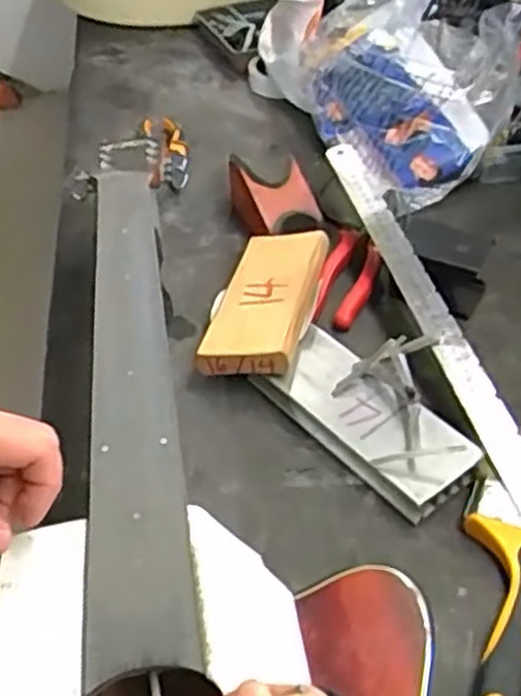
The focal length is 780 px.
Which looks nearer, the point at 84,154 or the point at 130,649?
the point at 130,649

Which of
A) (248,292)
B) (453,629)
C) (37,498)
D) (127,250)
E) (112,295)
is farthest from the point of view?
(248,292)

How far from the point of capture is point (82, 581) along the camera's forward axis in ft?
1.371

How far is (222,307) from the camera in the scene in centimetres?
70.2

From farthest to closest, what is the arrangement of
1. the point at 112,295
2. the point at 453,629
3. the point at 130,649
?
the point at 112,295 → the point at 453,629 → the point at 130,649

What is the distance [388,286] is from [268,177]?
17.5 cm

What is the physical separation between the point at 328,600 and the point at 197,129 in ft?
2.463

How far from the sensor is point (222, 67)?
44.30 inches

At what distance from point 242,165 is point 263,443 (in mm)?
333

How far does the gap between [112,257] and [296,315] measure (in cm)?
16.2

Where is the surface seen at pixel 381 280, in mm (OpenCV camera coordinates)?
(116, -65, 758)

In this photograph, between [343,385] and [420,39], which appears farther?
[420,39]

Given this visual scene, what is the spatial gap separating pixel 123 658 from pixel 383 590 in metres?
0.136

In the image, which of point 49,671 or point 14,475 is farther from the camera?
point 14,475

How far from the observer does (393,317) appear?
29.11 inches

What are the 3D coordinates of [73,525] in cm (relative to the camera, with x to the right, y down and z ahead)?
(-10.6, 10.1, 44.3)

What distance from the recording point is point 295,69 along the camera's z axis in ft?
3.243

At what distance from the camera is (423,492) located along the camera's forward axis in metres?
0.543

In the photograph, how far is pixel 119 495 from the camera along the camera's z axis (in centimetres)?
44.9

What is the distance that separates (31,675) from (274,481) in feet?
0.858

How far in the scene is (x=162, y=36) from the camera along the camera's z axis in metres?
1.214

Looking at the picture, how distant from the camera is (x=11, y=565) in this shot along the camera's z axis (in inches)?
16.60

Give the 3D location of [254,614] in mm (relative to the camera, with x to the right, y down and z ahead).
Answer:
(-3, 137, 396)
